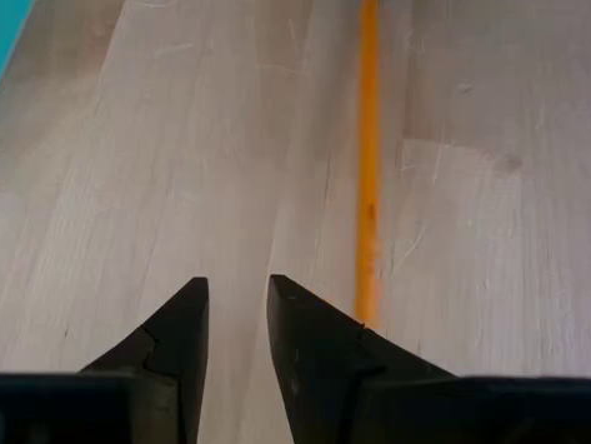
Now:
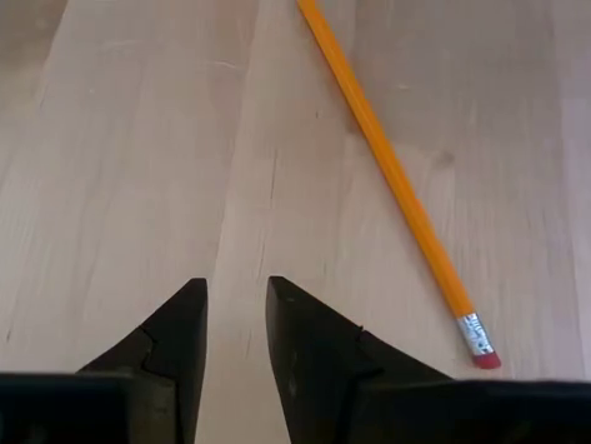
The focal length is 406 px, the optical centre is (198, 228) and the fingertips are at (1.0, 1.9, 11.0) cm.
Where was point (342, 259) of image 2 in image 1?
[399, 263]
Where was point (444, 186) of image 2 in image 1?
[509, 191]
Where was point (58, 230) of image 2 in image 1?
[113, 231]
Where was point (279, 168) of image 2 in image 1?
[333, 170]
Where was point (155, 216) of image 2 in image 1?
[209, 218]
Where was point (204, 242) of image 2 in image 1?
[257, 243]
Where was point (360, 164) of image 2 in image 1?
[418, 168]
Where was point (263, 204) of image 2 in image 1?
[317, 206]
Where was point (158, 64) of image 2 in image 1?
[210, 67]
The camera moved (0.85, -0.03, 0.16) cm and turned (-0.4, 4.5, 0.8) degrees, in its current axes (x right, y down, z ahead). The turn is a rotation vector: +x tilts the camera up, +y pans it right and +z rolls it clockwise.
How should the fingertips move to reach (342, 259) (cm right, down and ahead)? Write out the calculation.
In image 1: (399, 263)
Lens distortion: small
Corrected for the turn = (399, 263) rotated by (0.4, -4.5, -0.8) degrees = (361, 256)
Parallax in x = 361 - 342 = 19 px
Pixels from centre = 361 - 198 = 163 px
Depth = (focal length · move right - pixels from centre · move ahead) / parallax = (406 · 0.85 - 163 · 0.16) / 19 = (345.1 - 26.08) / 19 = 319.02 / 19 = 16.8 cm
Right of the camera = (x - centre x) · depth / focal length = (342 - 198) · 16.8 / 406 = 6.0 cm
Down from the camera = (y - centre y) · depth / focal length = (259 - 228) · 16.8 / 406 = 1.3 cm
Offset = (right, down, depth) - fingertips = (6.0, 1.3, 16.8) - (1.0, 1.9, 11.0) = (5.0, -0.6, 5.8) cm
Between the fingers? no
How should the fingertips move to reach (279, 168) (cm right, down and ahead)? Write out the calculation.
In image 1: (333, 170)
Lens distortion: small
Corrected for the turn = (333, 170) rotated by (0.4, -4.5, -0.8) degrees = (298, 167)
Parallax in x = 298 - 279 = 19 px
Pixels from centre = 298 - 198 = 100 px
Depth = (focal length · move right - pixels from centre · move ahead) / parallax = (406 · 0.85 - 100 · 0.16) / 19 = (345.1 - 16) / 19 = 329.1 / 19 = 17.3 cm
Right of the camera = (x - centre x) · depth / focal length = (279 - 198) · 17.3 / 406 = 3.5 cm
Down from the camera = (y - centre y) · depth / focal length = (168 - 228) · 17.3 / 406 = -2.6 cm
Offset = (right, down, depth) - fingertips = (3.5, -2.6, 17.3) - (1.0, 1.9, 11.0) = (2.5, -4.5, 6.3) cm
Between the fingers? no
